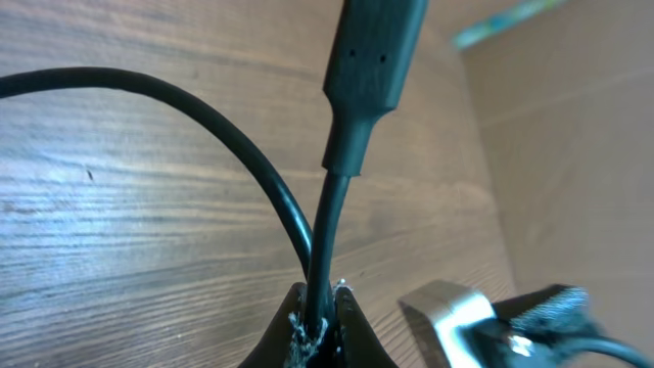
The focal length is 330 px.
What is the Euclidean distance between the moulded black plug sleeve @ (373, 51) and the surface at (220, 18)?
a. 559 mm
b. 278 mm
b
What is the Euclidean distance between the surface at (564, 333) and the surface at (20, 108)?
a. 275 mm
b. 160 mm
a
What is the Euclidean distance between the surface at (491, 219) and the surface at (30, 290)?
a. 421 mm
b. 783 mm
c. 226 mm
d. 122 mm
b
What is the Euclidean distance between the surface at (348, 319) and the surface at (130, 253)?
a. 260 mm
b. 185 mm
b
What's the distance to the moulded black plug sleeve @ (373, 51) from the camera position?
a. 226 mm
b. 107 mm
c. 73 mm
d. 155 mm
c
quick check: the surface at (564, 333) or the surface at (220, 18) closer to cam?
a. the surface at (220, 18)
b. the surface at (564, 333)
b
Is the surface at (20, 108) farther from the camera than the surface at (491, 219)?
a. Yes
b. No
b
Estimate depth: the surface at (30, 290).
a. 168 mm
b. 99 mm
a
